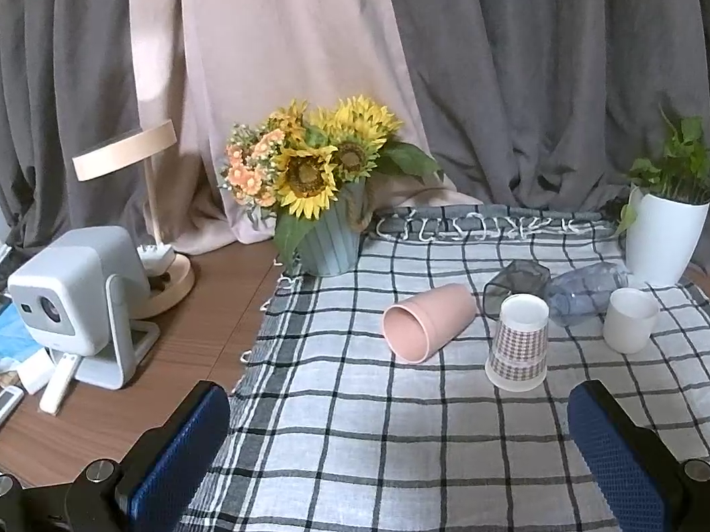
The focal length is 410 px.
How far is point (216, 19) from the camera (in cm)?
53.8
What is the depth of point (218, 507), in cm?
31.3
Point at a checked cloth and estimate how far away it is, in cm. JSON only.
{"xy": [367, 485], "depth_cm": 34.0}
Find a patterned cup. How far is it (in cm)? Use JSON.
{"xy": [516, 363], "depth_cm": 41.4}
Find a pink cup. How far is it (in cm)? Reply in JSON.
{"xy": [420, 324], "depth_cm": 47.9}
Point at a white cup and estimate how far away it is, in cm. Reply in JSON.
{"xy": [632, 315], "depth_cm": 44.3}
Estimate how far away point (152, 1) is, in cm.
51.7
